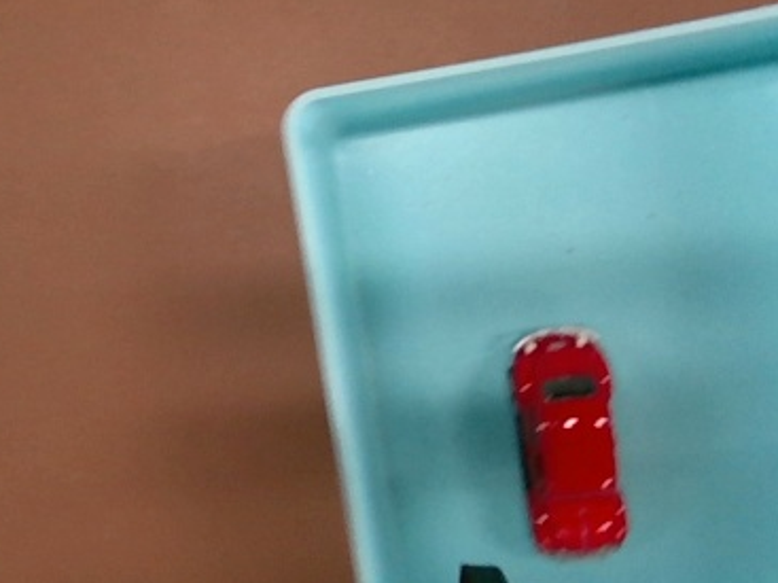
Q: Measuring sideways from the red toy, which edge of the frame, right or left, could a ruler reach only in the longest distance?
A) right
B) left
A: B)
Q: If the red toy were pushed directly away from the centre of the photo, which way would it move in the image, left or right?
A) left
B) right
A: B)
